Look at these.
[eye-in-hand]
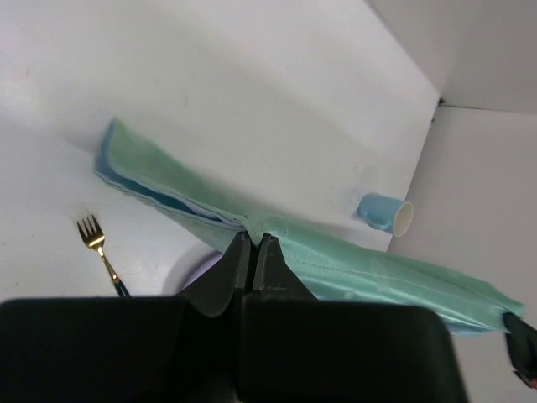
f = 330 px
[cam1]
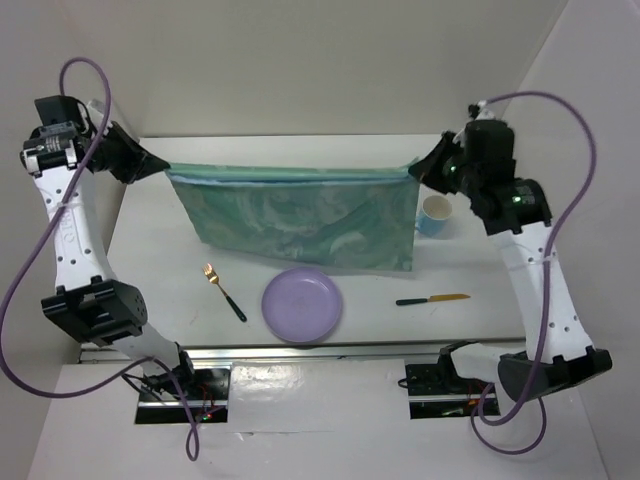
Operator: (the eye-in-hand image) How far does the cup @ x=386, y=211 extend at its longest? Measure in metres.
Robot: It comes to about 0.127 metres.
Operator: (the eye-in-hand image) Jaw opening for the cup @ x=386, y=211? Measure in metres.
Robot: roughly 0.078 metres
